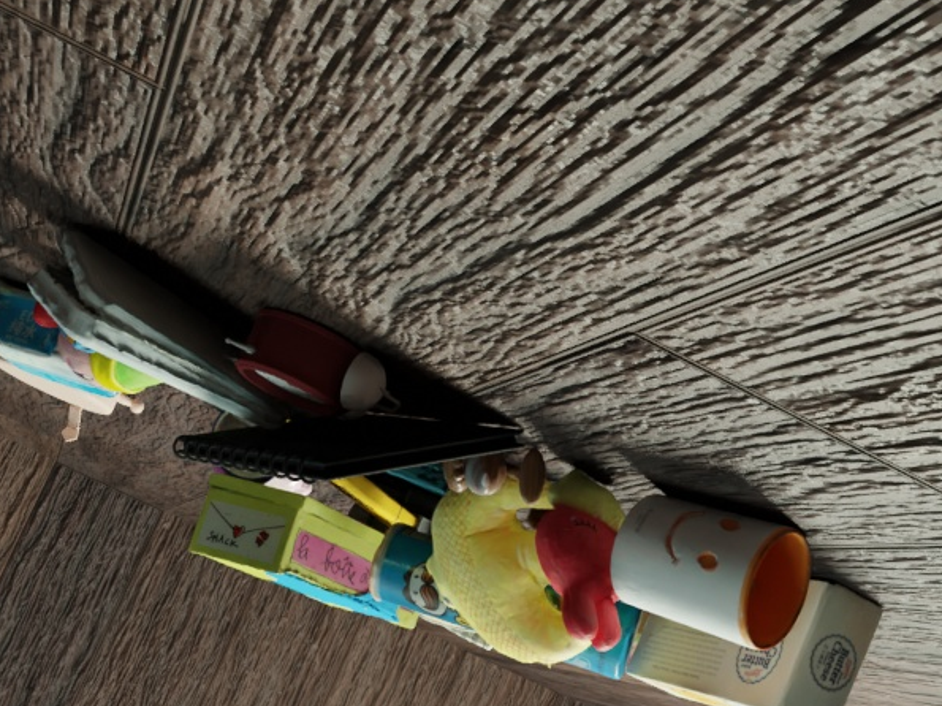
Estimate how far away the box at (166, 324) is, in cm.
103.1
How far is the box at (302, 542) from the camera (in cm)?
135.1
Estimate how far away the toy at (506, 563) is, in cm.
116.5
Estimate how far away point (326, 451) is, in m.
1.04
